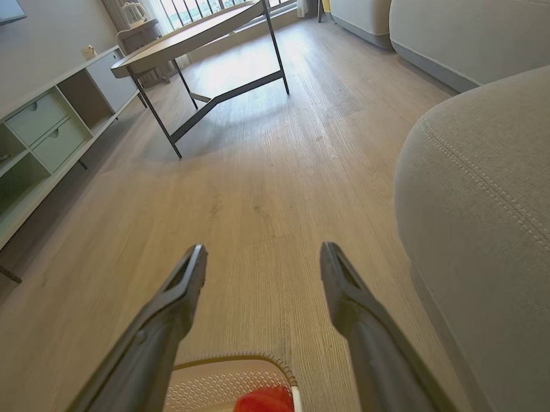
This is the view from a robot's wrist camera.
the surface at (182, 193) distance to camera: 116 cm.
camera range to the surface at (93, 177): 165 cm.
estimated 3D distance, the surface at (93, 177) to the surface at (46, 64): 98 cm.
